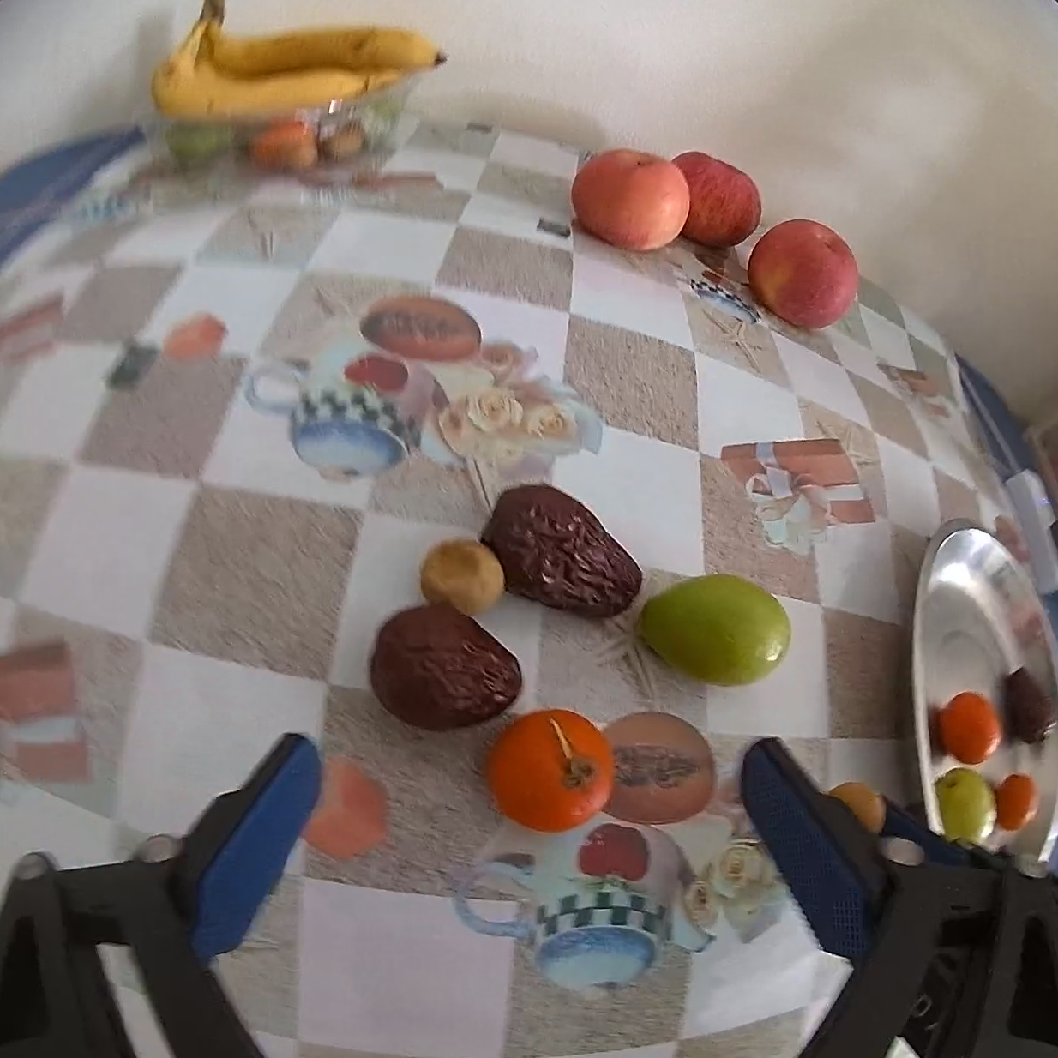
From the camera's angle, does the small tan fruit at 462,574 head right if it's pushed away from the green fruit at 717,630?
=> no
If a pan meant to centre the green fruit at 717,630 went the right way but far too far, which edge of the view would the green fruit at 717,630 drift toward, left or right?
=> left
